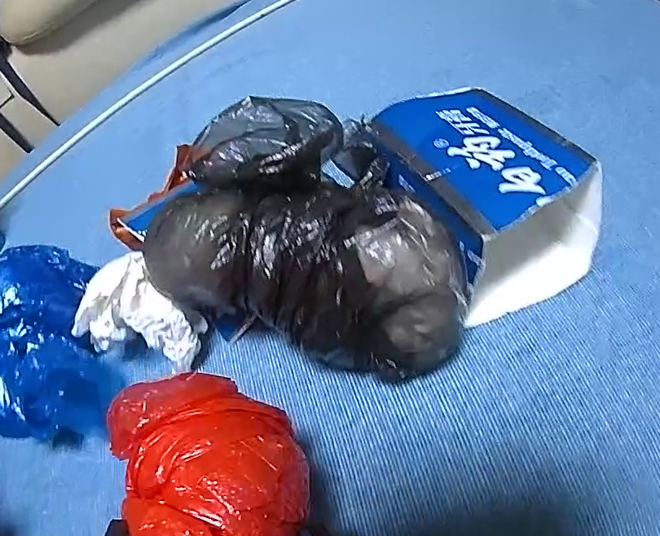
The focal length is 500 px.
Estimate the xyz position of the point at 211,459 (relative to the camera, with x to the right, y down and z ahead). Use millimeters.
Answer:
(-26, 42, 102)

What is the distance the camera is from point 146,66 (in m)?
0.633

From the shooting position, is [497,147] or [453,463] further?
[497,147]

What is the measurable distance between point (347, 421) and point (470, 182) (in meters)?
0.087

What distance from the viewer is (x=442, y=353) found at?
0.150 m

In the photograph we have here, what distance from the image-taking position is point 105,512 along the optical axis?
157 mm

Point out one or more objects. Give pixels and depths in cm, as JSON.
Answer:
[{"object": "blue-and-white carton", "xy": [496, 185], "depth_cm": 15.2}, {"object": "crumpled red plastic bag", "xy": [214, 517], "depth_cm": 9.1}]

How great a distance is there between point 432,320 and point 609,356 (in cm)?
6.2

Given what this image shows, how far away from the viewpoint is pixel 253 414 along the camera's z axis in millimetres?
119

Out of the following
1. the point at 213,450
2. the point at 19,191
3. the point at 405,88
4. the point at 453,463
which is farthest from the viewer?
the point at 19,191

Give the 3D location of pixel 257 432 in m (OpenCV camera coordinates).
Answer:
(-0.017, 0.039, 0.113)

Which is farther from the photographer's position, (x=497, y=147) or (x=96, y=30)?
(x=96, y=30)

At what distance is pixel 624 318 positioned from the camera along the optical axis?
0.149 metres

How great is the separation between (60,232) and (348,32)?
30.5 centimetres

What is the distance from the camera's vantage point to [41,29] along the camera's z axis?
1.982ft

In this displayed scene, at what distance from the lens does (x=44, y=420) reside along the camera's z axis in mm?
166

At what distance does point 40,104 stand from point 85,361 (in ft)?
2.279

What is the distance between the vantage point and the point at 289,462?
0.363ft
